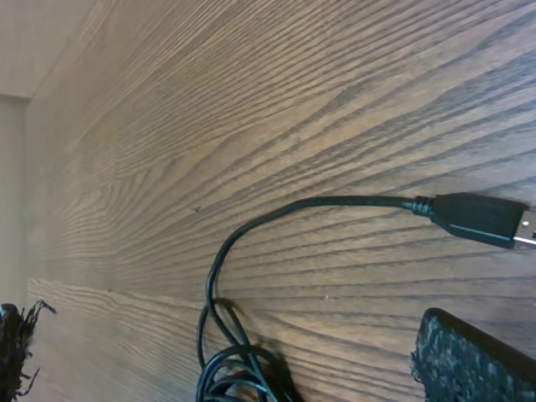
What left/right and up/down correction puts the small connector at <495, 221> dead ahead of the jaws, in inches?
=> 3.8 in to the right; 0.0 in up.
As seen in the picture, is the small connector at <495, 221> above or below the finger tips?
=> Above.
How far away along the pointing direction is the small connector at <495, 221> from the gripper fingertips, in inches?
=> 2.0 in.
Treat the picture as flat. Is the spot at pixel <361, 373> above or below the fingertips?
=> Below.
